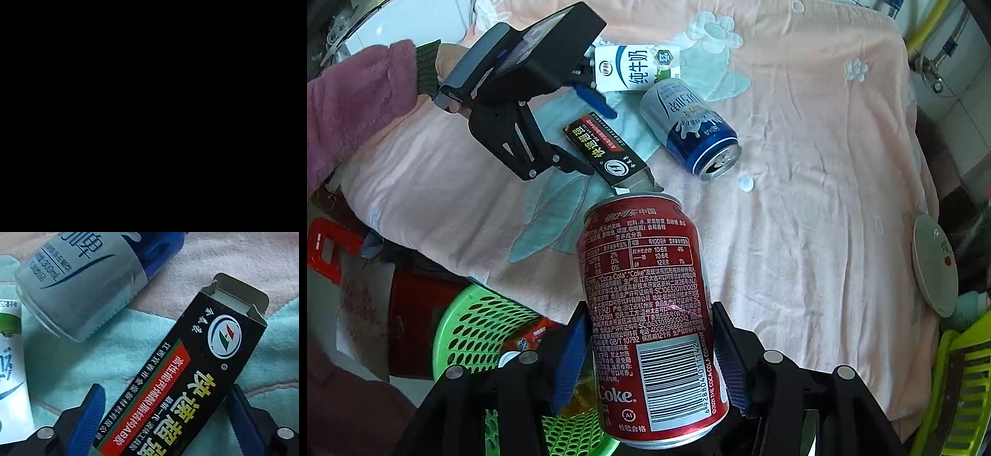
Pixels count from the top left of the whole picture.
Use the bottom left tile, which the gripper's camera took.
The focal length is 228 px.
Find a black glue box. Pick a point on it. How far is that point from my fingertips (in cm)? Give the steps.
Where the fingertips would meet: at (165, 389), depth ~ 13.1 cm
Black glue box: at (182, 382), depth ~ 10.9 cm
Forward = object depth - fingertip depth = 10.9 - 13.1 = -2.2 cm
Right of the fingertips ~ 0.8 cm
Down from the fingertips ~ -0.9 cm
Total distance = sqrt(forward**2 + right**2 + down**2) = sqrt((-2.2)**2 + 0.8**2 + (-0.9)**2) = 2.5 cm
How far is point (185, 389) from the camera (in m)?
0.108
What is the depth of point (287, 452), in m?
0.062
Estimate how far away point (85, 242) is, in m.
0.105
